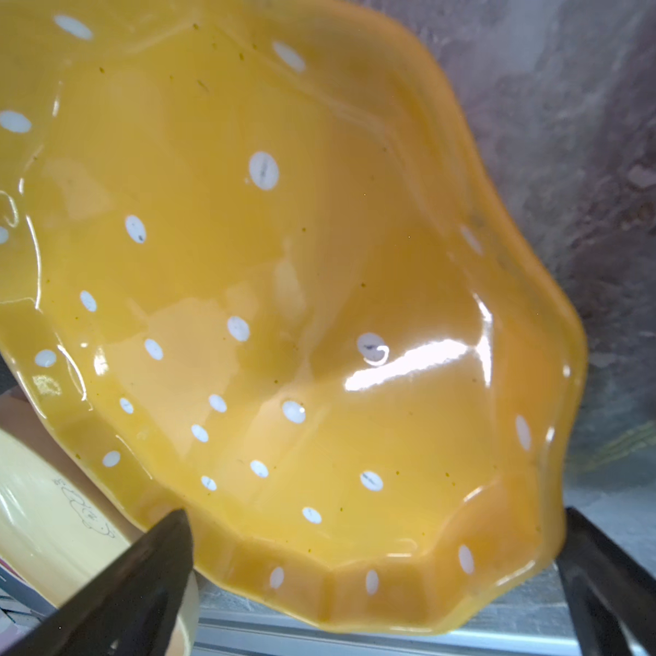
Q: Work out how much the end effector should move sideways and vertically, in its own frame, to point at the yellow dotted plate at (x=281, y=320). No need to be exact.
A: In the tool frame, pointing the fingers straight at the yellow dotted plate at (x=281, y=320) calls for a shift of 2 centimetres left and 4 centimetres up.
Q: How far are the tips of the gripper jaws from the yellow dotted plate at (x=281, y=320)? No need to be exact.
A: Around 6 centimetres to the yellow dotted plate at (x=281, y=320).
